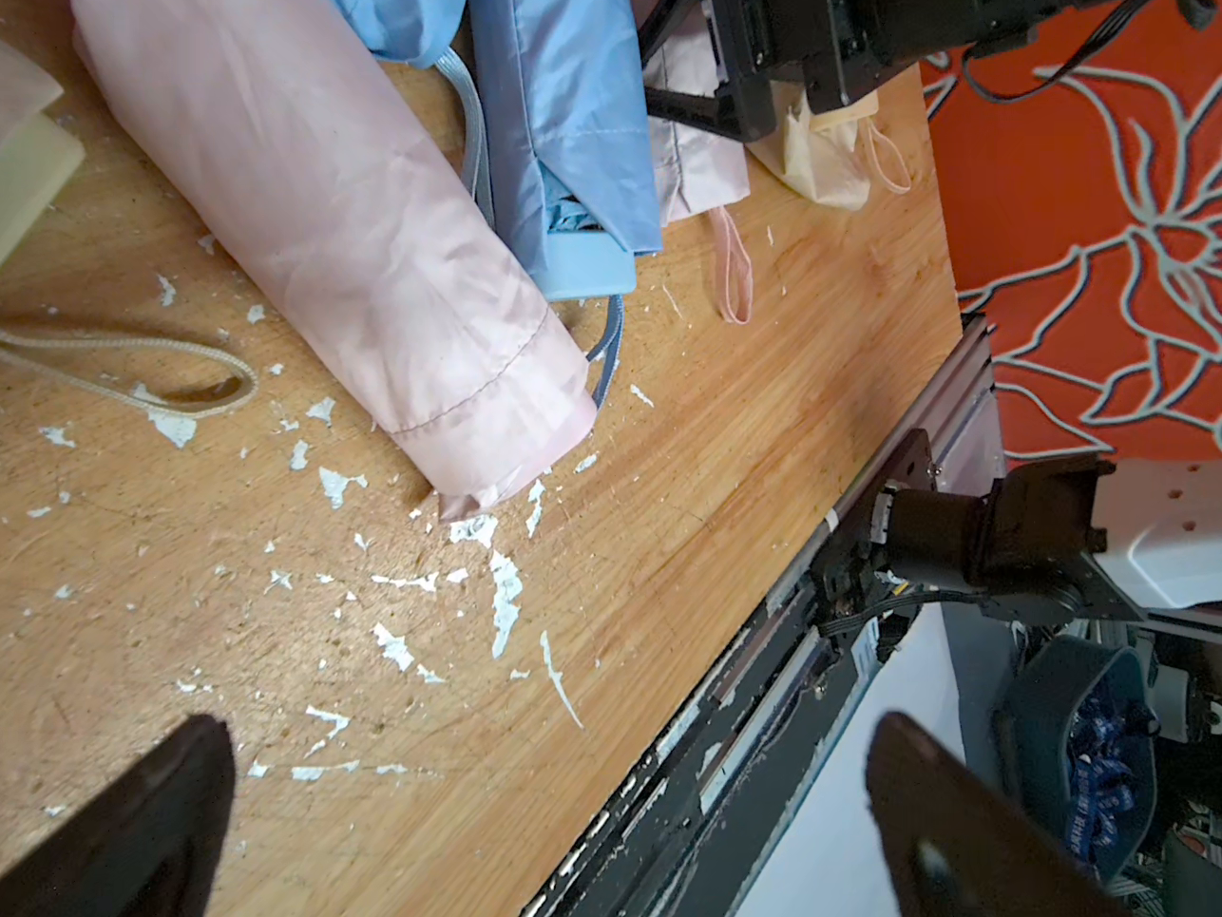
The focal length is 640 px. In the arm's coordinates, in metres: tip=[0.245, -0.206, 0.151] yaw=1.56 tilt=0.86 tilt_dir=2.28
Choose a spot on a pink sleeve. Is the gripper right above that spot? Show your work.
Pink sleeve: at (243, 83)
Where the gripper would land: (260, 579)
Offset right in the picture ~ -0.022 m
Offset up in the picture ~ 0.121 m
Picture right, in the arm's axes = (cos(yaw), sin(yaw)) = (cos(1.56), sin(1.56)) = (0.011, 1.000)
Picture up, in the arm's axes = (-sin(yaw), cos(yaw)) = (-1.000, 0.011)
Move = offset right * picture right + offset up * picture up = -0.022 * (0.011, 1.000) + 0.121 * (-1.000, 0.011) = (-0.121, -0.021) m
New position = tip + move = (0.245, -0.206) + (-0.121, -0.021) = (0.124, -0.227) m
Length of the move = sqrt((-0.121)**2 + (-0.021)**2) = 0.123 m
Lined up (within 0.02 m)? 0.123 >= 0.02, so no
